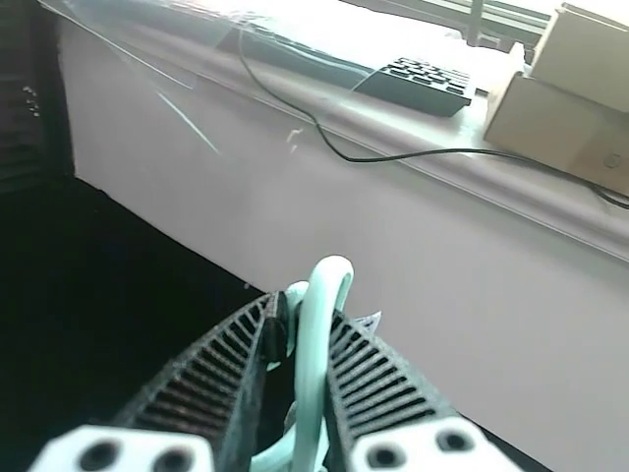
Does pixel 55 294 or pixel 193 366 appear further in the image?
pixel 55 294

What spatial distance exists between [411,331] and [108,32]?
398mm

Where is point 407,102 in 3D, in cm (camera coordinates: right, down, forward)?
(6.7, -10.8, 36.0)

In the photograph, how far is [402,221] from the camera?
1.303 feet

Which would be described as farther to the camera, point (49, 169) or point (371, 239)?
point (49, 169)

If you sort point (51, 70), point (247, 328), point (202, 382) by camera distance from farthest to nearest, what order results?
point (51, 70), point (247, 328), point (202, 382)

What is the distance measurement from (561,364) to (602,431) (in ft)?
0.237

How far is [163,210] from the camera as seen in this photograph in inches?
23.29

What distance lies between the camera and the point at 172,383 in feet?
0.307

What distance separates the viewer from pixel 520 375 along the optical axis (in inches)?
15.77

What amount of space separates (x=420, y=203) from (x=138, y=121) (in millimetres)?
370

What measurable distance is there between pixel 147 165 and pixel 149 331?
0.220 m

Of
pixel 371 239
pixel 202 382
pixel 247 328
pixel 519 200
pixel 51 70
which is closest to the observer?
pixel 202 382

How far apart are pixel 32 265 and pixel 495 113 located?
519 mm

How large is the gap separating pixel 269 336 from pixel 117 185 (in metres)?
0.585

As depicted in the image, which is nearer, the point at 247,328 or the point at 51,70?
the point at 247,328

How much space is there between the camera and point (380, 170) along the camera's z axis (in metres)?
0.385

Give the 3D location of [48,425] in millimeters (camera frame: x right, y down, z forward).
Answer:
(-234, 160, 375)

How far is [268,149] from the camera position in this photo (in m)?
0.448

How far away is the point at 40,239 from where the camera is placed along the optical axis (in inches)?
21.91

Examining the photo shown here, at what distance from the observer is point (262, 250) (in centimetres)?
51.8

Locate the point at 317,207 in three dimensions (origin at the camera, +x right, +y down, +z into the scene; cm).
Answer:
(-0.7, -2.8, 44.5)

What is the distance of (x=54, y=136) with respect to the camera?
626mm
